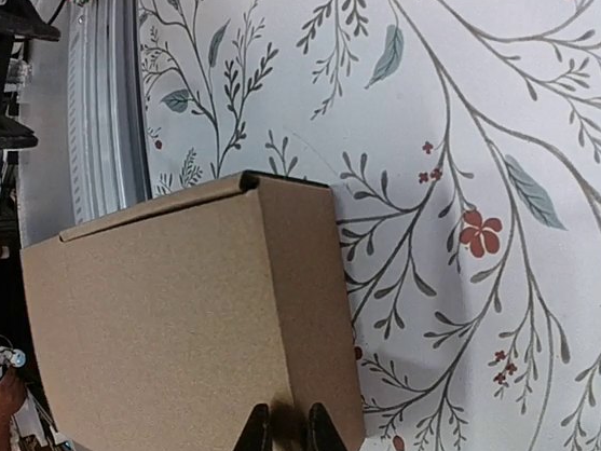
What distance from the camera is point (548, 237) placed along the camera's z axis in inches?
3.81

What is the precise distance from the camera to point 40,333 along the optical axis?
0.153 meters

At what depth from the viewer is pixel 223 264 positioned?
0.315 feet

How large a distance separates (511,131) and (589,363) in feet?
0.260

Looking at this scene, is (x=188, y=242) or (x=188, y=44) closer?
(x=188, y=242)

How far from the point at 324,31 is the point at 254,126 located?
55 millimetres

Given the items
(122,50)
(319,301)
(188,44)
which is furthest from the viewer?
(122,50)

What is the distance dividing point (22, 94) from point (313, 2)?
28.96 inches

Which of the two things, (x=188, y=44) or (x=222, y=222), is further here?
(x=188, y=44)

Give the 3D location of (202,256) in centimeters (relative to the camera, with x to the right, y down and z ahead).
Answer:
(-2.7, 0.8, 9.9)

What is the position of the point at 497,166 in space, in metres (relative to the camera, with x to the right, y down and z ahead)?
(0.063, -0.019, 0.106)

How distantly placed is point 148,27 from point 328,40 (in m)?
0.167

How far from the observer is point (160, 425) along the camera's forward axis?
11.2 cm

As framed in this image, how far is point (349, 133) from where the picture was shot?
0.139 meters

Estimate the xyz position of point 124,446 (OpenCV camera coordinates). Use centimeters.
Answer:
(-7.3, 9.3, 12.3)

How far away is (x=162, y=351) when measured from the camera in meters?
0.108

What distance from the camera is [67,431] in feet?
0.489

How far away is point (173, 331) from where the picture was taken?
10.6cm

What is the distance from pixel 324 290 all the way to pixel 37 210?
21.25 inches

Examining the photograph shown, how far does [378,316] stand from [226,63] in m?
0.145

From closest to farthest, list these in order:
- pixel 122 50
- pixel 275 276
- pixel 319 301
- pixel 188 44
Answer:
pixel 275 276, pixel 319 301, pixel 188 44, pixel 122 50

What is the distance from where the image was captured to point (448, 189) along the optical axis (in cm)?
11.7

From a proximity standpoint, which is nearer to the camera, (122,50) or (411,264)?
(411,264)
